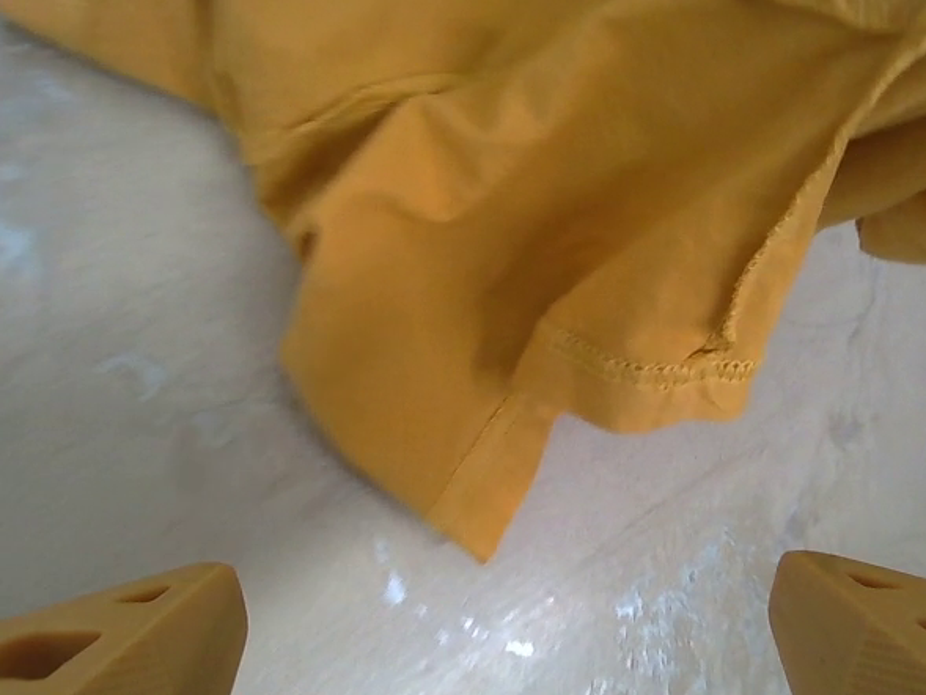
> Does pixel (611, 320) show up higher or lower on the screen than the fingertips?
Higher
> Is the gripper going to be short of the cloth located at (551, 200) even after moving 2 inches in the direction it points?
Yes
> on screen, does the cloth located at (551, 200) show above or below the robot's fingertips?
Above
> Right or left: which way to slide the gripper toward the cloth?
right
